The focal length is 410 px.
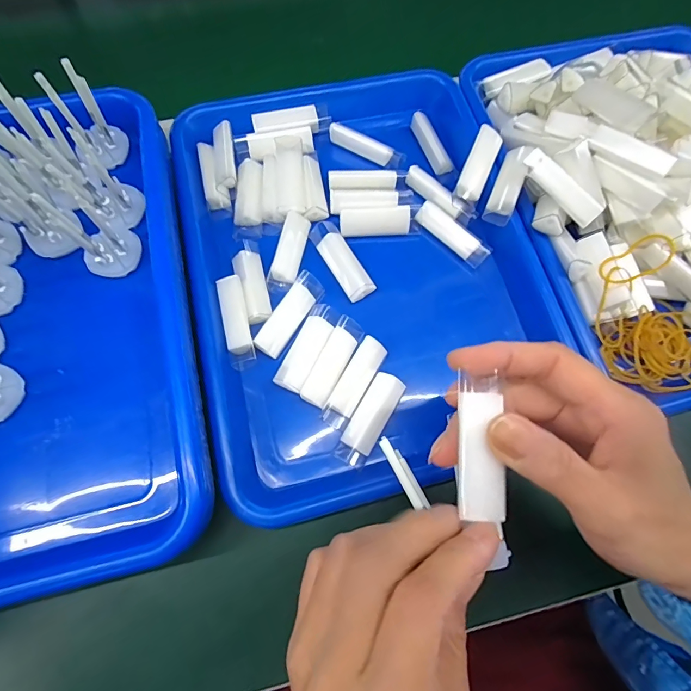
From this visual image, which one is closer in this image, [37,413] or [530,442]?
[530,442]

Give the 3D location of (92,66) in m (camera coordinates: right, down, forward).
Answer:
(-0.634, -0.700, 1.035)

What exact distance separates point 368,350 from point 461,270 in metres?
0.11

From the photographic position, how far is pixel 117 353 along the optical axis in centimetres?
27.7

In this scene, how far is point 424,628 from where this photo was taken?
5.51 inches

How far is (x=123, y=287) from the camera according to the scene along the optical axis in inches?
11.46

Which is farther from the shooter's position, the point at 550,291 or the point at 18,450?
the point at 550,291

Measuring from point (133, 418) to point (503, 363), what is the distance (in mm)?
225

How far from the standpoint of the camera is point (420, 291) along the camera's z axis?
0.32 meters

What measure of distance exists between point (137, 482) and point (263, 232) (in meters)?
0.20

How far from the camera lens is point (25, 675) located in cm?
24.1

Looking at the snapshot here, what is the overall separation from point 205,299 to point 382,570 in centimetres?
21.1

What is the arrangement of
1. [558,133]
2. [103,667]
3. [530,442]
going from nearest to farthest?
[530,442] < [103,667] < [558,133]

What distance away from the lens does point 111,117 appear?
1.015 ft

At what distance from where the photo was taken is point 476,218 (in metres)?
0.32

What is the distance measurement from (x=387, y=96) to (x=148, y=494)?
36.4 cm

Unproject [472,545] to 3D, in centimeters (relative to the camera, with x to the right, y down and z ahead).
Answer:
(4.9, 7.8, 16.1)

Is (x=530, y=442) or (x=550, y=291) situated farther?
(x=550, y=291)

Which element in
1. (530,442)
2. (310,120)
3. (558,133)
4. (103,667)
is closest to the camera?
(530,442)

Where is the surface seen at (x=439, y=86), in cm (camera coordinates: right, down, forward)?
(8.2, -22.4, 35.6)

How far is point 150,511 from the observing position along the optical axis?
9.68 inches

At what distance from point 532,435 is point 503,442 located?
1.3 centimetres

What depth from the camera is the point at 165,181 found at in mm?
304
